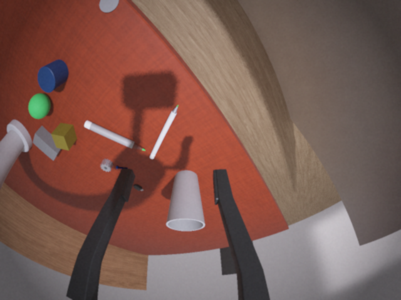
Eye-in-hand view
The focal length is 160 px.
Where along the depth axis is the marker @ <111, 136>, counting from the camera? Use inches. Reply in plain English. Looking through the camera, the marker @ <111, 136> is about 8.9 inches away.
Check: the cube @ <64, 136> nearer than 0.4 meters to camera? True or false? True.
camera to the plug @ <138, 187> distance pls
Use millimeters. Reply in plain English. Seen from the camera, the plug @ <138, 187> lies at a depth of 332 millimeters.
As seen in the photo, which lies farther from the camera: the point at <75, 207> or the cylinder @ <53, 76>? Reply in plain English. For the point at <75, 207> versus the cylinder @ <53, 76>, the deeper object is the point at <75, 207>.
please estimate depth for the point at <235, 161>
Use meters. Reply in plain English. The distance from the camera to the point at <235, 161> is 0.295 meters.
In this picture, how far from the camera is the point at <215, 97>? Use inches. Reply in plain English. From the viewpoint of this photo, the point at <215, 97> is 41.5 inches away.
